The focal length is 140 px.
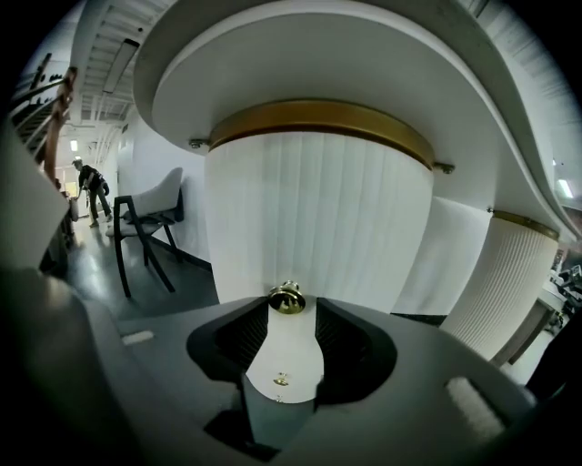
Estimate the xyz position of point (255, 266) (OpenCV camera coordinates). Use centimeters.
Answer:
(-3.1, 3.0, 11.0)

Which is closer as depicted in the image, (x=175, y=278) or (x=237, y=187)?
(x=237, y=187)

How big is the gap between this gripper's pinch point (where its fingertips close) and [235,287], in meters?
0.052

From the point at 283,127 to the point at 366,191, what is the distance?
69 millimetres

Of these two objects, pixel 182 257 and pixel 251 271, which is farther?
pixel 182 257

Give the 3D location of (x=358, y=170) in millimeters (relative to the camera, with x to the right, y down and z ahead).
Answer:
(43, -39, 80)

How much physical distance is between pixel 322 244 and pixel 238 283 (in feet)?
0.280

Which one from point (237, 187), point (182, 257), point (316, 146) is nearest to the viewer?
point (316, 146)

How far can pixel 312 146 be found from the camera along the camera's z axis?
3.10 inches

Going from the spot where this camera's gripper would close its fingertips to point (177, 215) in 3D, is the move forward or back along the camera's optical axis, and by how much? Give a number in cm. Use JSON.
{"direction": "forward", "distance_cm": 72.5}

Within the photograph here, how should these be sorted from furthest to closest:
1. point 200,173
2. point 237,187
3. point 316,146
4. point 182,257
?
1. point 182,257
2. point 200,173
3. point 237,187
4. point 316,146

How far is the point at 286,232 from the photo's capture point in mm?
99

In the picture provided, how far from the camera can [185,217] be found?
35.86 inches

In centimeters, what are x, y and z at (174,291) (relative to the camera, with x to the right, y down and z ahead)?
(-76.0, 39.4, 66.6)

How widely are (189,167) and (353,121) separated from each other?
1.118 meters

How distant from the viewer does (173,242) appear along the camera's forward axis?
0.935 metres

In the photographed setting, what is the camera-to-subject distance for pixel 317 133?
0.075 m

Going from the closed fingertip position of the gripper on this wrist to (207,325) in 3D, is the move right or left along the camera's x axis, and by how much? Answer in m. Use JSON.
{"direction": "left", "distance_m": 0.034}

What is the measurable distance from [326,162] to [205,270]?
1164mm

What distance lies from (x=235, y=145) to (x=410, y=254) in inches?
6.71

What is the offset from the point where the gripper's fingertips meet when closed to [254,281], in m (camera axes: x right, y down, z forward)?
(-0.027, -0.008, 0.007)

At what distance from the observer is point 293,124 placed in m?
0.075

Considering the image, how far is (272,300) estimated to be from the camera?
0.102 m

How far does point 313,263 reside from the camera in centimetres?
10.2

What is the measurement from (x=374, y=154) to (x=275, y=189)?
0.071 meters

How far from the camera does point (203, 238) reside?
90.1cm

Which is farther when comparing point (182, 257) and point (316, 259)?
point (182, 257)
